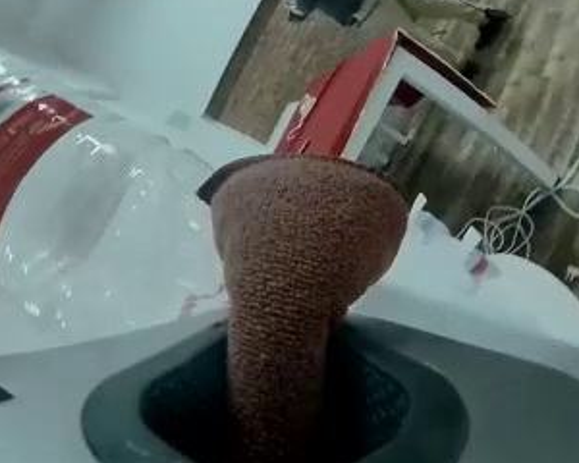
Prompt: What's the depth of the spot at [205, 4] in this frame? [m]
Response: I'd say 1.942 m.

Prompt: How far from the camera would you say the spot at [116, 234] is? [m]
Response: I'd say 0.203 m.

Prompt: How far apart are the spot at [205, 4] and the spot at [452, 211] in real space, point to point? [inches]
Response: Close to 96.6 in.

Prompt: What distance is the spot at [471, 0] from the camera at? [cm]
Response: Somewhere near 143.0 cm.

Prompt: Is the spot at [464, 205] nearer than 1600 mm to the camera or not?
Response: yes

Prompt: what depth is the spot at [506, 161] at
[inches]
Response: Close to 38.3 in.

